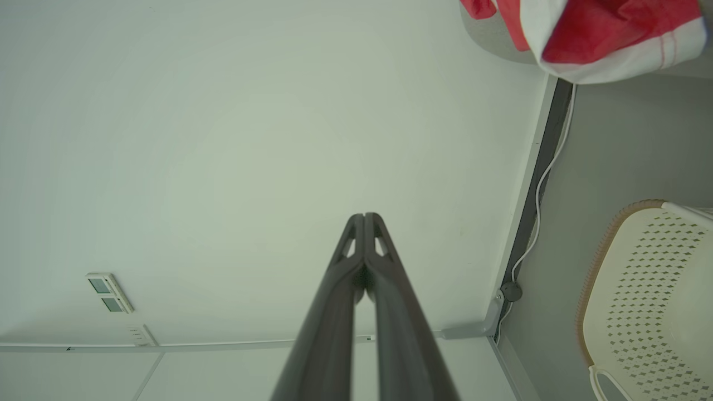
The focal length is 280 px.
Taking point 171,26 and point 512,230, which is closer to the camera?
point 171,26

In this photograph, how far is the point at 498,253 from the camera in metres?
0.778

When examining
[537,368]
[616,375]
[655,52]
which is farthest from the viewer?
[537,368]

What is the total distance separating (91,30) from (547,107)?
91.2 centimetres

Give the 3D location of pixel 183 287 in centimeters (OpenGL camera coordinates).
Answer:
(-49.4, -25.4, -77.7)

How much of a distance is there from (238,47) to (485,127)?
530 mm

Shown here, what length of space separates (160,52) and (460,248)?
0.823 meters

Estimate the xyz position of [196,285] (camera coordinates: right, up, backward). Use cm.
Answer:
(-45.5, -24.7, -77.5)

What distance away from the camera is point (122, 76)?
20.60 inches

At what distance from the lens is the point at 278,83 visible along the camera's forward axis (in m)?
0.543

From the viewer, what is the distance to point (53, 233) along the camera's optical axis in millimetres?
678

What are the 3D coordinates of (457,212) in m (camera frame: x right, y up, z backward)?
(0.261, -0.035, -0.708)

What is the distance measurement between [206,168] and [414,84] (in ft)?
1.597

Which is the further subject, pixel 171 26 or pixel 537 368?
pixel 537 368

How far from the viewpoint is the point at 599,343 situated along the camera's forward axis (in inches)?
16.18

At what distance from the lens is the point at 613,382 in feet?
1.246

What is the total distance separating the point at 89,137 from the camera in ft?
1.882

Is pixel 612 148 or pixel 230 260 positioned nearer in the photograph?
pixel 612 148

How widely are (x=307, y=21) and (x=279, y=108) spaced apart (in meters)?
0.168

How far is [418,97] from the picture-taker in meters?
0.570

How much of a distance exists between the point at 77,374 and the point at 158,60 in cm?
100.4

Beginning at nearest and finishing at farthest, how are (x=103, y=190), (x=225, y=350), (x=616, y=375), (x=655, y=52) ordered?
(x=655, y=52)
(x=616, y=375)
(x=103, y=190)
(x=225, y=350)

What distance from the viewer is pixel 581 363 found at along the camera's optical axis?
574 mm
